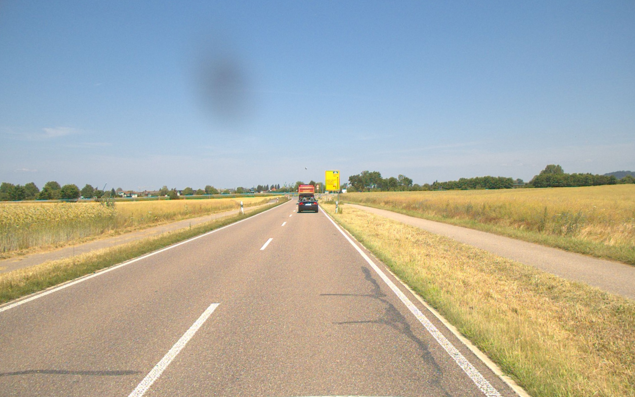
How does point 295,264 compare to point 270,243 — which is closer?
point 295,264

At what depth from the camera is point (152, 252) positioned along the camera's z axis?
49.3 ft

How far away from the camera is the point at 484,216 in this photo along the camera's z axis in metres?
29.3

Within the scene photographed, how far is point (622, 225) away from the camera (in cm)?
1775

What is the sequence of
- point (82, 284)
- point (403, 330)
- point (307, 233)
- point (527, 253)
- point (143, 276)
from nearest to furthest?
point (403, 330)
point (82, 284)
point (143, 276)
point (527, 253)
point (307, 233)

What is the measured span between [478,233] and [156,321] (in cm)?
1843

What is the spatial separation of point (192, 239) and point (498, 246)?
10515 mm

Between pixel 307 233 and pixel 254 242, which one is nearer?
pixel 254 242

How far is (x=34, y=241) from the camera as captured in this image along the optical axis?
2182 centimetres

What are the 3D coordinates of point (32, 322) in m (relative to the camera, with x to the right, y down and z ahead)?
(-3.54, 1.47, 6.78)

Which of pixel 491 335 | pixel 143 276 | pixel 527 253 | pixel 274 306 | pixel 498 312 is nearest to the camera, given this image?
pixel 491 335

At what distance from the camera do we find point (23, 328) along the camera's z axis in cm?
651

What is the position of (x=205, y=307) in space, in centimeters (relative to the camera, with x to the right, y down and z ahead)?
(-155, 144, 755)

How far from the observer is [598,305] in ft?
27.7

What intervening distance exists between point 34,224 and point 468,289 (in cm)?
1917

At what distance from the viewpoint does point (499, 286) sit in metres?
9.66

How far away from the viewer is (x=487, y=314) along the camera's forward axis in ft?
22.3

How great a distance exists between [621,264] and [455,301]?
7715 mm

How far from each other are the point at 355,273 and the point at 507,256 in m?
5.29

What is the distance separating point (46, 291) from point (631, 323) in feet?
28.6

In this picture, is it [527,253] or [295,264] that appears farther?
[527,253]

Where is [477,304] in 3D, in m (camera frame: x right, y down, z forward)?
(2.18, 1.38, 7.39)

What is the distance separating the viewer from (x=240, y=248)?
15649mm
